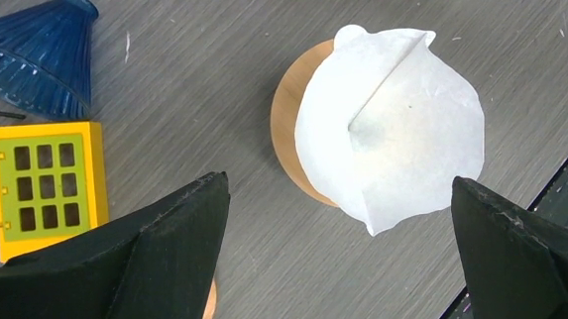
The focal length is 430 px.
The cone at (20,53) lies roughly 235 mm from the fingertips.
